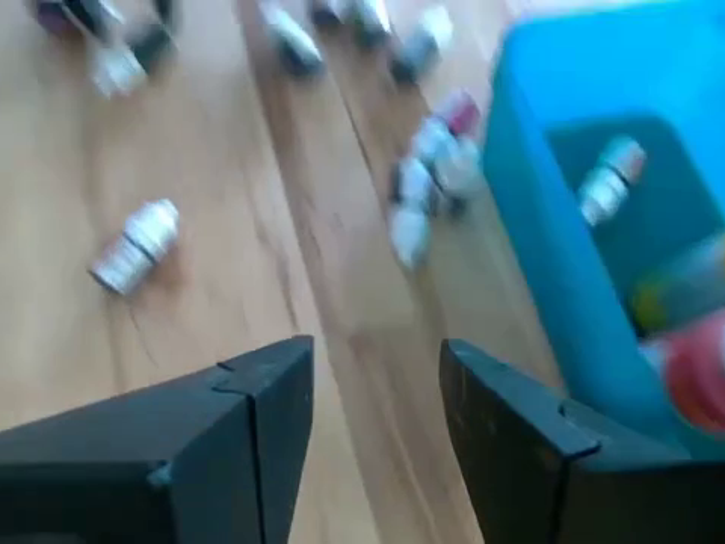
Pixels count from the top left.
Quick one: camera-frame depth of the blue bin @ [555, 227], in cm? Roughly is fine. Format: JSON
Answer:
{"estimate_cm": 19}
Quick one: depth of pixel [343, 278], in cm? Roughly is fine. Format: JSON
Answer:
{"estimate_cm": 23}
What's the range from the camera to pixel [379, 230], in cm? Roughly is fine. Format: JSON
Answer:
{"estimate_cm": 24}
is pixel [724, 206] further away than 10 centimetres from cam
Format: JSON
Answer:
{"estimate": true}
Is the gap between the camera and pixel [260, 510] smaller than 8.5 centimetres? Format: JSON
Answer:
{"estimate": true}
